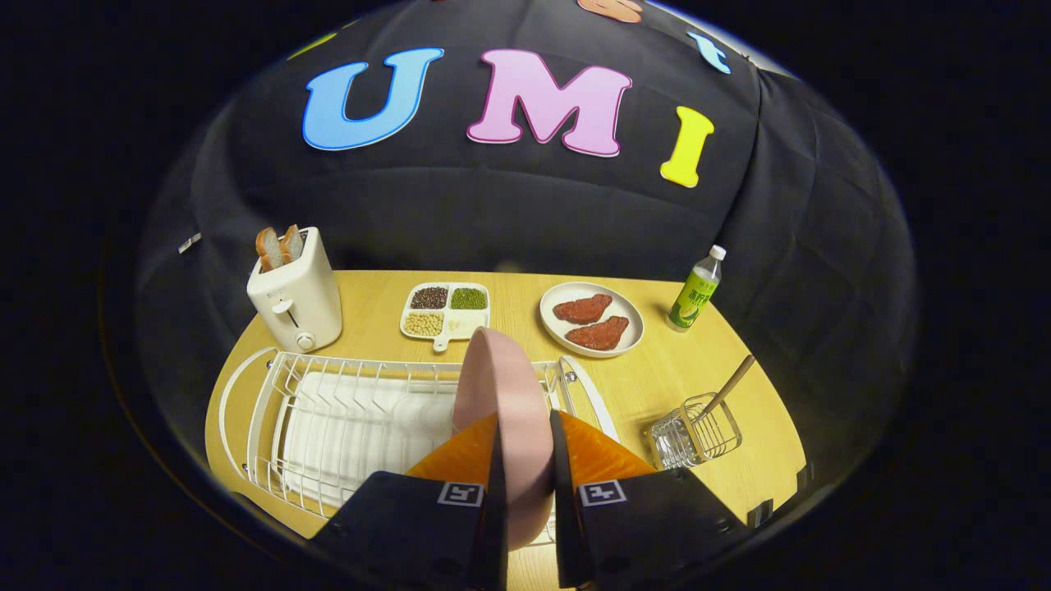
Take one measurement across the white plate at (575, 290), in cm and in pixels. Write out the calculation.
Real size: about 19.9 cm
Opposite edges: (539, 307), (642, 333)
Apparent size = sqrt((642 - 539)^2 + (333 - 307)^2) = 106 px
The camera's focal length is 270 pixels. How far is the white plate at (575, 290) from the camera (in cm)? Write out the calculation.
Depth = focal length * real size / apparent size = 270 * 19.9 / 106 = 50.7 cm
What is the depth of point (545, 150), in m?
0.476
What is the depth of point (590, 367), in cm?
41.1
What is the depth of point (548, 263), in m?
0.679
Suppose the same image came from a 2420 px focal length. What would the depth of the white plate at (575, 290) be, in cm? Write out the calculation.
Depth = focal length * real size / apparent size = 2420 * 19.9 / 106 = 454.3 cm
